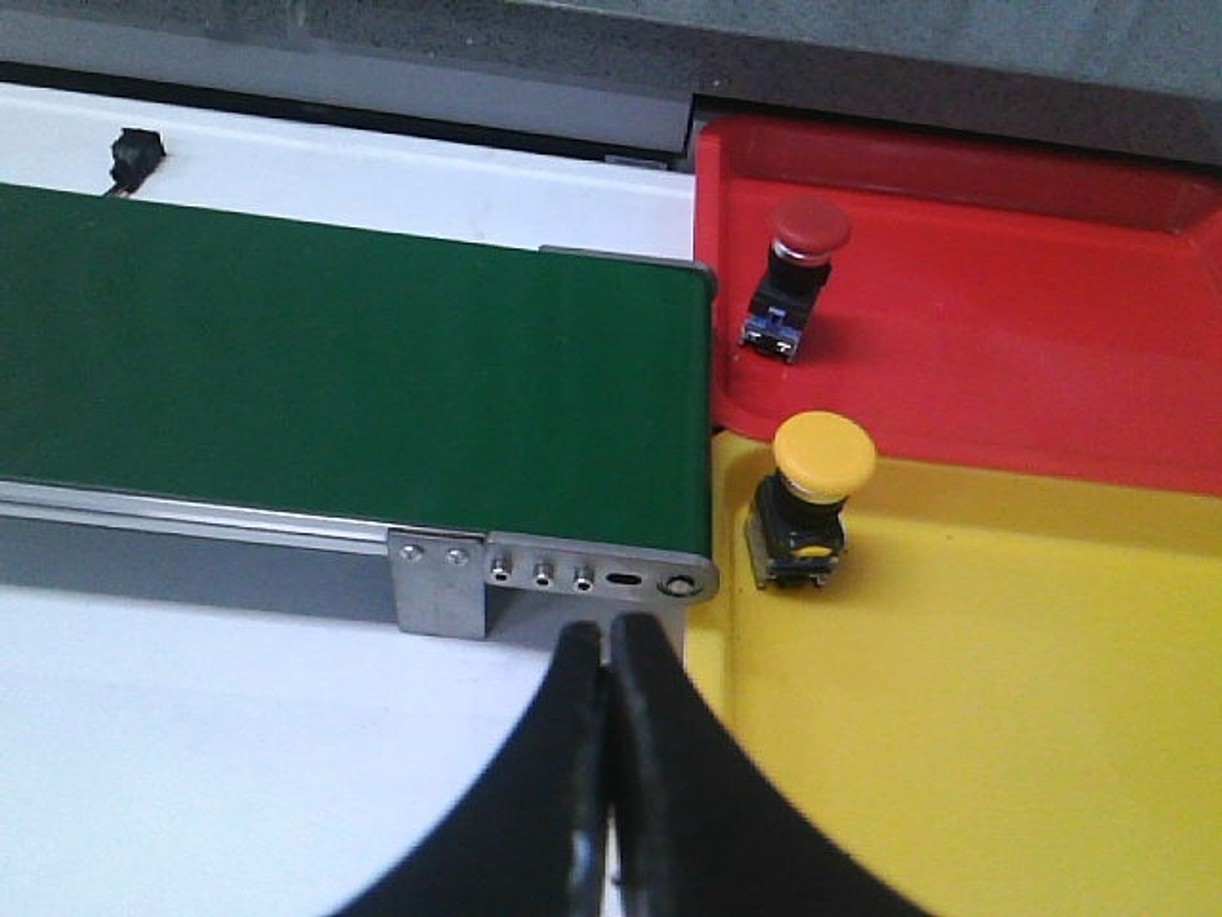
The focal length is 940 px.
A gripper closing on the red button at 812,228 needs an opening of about 35 mm.
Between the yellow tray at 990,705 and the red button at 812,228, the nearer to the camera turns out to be the yellow tray.
